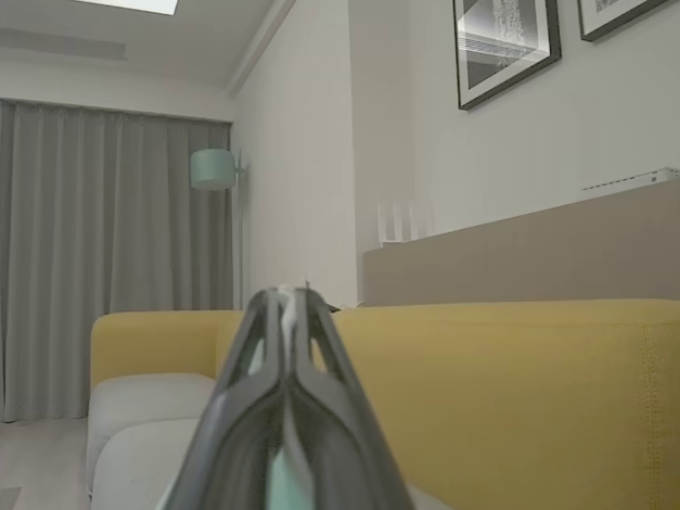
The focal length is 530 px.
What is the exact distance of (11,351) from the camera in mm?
3026

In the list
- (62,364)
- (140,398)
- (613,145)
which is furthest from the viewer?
(62,364)

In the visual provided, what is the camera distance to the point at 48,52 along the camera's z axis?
3235 mm

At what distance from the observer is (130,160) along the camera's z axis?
3.504 m

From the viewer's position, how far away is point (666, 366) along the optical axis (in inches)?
26.91

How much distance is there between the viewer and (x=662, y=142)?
1268mm

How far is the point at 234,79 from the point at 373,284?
229.9 cm

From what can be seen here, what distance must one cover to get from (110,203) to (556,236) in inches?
117.81

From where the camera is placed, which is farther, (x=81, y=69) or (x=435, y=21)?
(x=81, y=69)

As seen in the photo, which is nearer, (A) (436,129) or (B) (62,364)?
(A) (436,129)

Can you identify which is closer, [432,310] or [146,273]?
[432,310]

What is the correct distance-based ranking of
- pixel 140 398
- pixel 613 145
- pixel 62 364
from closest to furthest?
1. pixel 613 145
2. pixel 140 398
3. pixel 62 364

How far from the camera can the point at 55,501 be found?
1.722 meters

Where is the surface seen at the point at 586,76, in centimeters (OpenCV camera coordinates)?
(64.0, -46.8, 145.6)

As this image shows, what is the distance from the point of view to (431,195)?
206.7 centimetres

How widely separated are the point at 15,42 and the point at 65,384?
7.096 ft

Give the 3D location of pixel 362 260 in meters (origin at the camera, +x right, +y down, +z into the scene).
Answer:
(0.080, 0.022, 1.989)

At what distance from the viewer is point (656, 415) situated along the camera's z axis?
665 millimetres

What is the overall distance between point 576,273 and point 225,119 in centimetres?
313.2

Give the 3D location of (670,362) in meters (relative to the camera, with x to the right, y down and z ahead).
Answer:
(0.404, 0.133, 0.685)

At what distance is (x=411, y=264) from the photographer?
1.697 meters

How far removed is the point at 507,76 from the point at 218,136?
258.5 centimetres

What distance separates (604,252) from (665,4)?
24.87 inches
